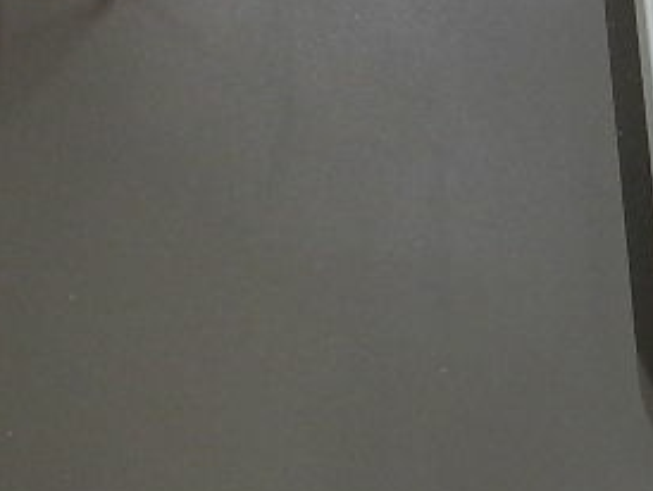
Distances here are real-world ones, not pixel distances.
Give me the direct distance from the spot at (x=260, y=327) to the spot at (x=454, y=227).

76 mm

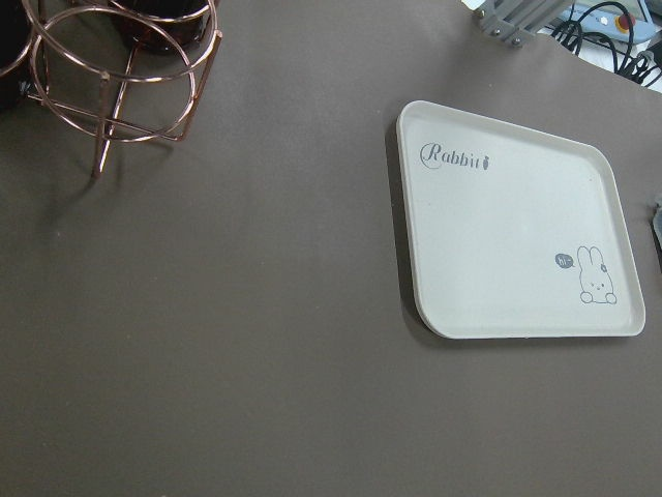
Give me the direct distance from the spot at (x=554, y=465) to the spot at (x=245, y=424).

286 mm

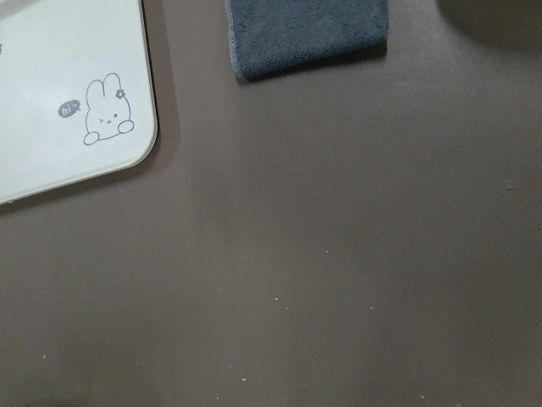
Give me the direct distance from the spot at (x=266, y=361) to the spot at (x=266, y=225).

106 mm

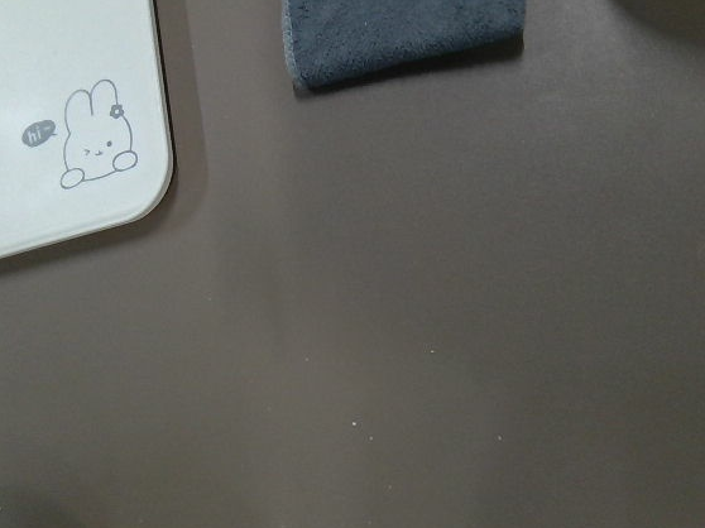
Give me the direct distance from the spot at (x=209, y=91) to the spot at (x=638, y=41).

231 mm

